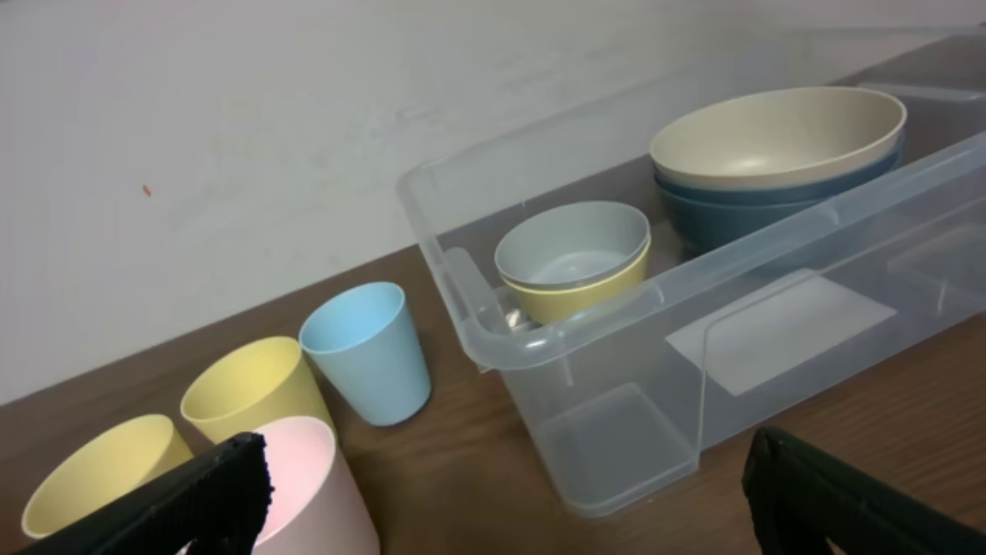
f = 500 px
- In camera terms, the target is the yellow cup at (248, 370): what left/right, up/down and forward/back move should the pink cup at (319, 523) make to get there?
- 9.5 centimeters to the left, 4.4 centimeters up, 12.7 centimeters forward
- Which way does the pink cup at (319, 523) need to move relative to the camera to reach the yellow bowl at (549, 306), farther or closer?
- Farther
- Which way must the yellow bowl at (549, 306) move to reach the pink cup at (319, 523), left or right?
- Left
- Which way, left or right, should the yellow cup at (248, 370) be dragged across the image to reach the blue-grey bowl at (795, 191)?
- Right
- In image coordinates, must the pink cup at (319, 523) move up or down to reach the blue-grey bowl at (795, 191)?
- Up
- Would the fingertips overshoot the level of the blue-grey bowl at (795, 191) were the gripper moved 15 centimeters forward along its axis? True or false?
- False
